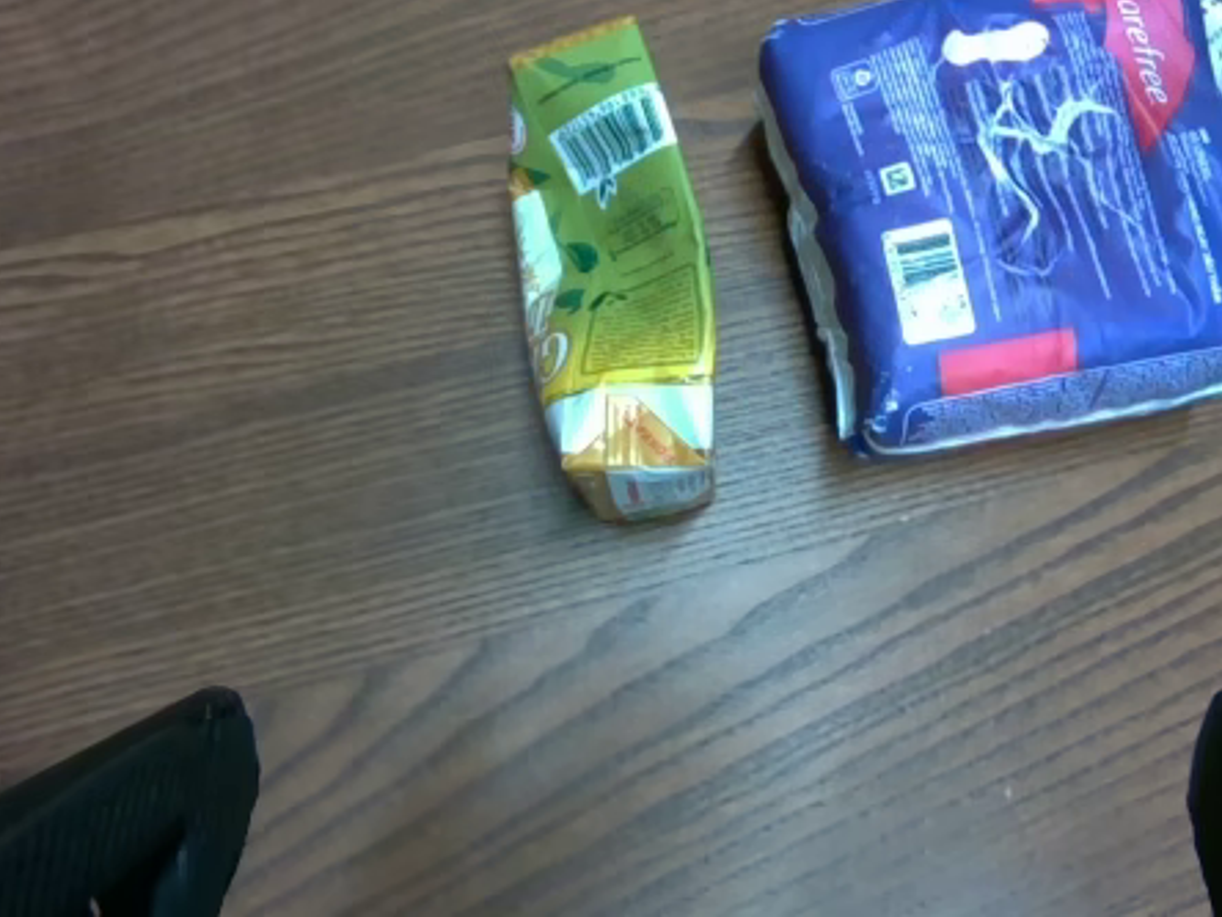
The depth of the yellow-green packet is 25.0 cm.
The barcode @ column 623, row 130 is at a depth of 24.3 cm.
From one end to the other, the yellow-green packet is roughly 13.5 cm.
A string stretched from the yellow-green packet @ column 609, row 232 to the barcode @ column 623, row 130 would measure 2.8 cm.
